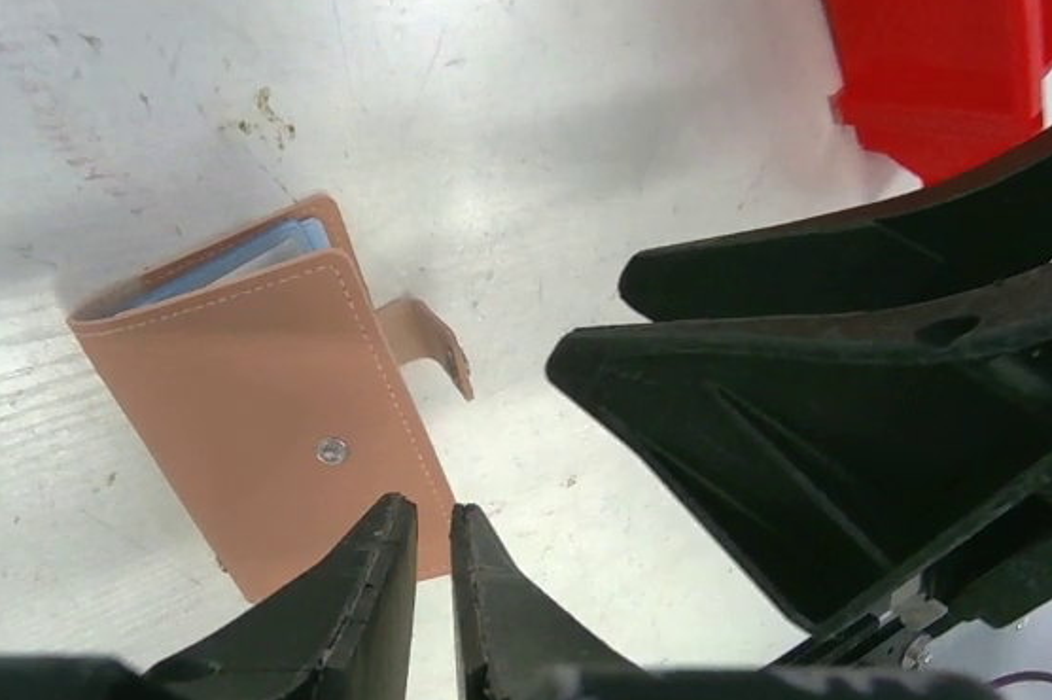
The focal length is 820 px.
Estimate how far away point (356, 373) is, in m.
0.208
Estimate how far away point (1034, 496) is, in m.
0.143
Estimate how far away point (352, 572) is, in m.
0.105
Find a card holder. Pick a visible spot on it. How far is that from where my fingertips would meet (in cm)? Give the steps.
Where the fingertips would meet: at (430, 517), depth: about 14.9 cm
Card holder: at (243, 347), depth: about 20.0 cm
Ahead = object depth - fingertip depth = 20.0 - 14.9 = 5.1 cm
Right of the fingertips: about -4.8 cm
Down from the fingertips: about -3.6 cm
Straight-line distance = sqrt(ahead^2 + right^2 + down^2) = sqrt(5.1^2 + (-4.8)^2 + (-3.6)^2) = 7.9 cm
